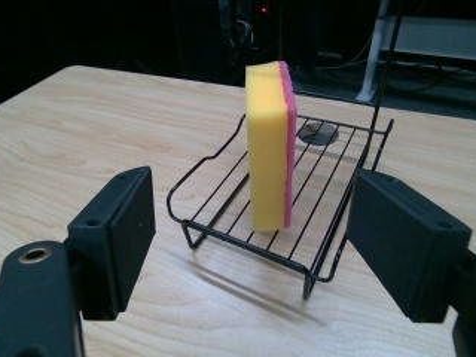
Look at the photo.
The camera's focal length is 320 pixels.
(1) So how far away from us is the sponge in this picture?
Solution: Estimated at 0.191 meters.
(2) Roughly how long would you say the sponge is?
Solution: About 0.126 meters.
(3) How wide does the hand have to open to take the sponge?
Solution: About 0.028 meters, judging by the image.
